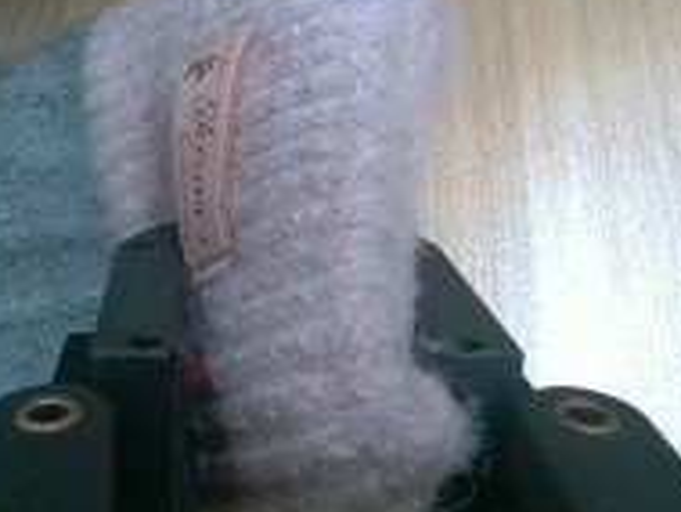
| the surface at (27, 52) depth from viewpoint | 15.5 cm |
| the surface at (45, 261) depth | 12.2 cm |
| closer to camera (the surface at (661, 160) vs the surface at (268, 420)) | The surface at (268, 420) |
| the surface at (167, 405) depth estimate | 7.2 cm |
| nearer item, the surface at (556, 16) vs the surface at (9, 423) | The surface at (9, 423) |
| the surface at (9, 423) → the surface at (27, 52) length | 11.4 cm |
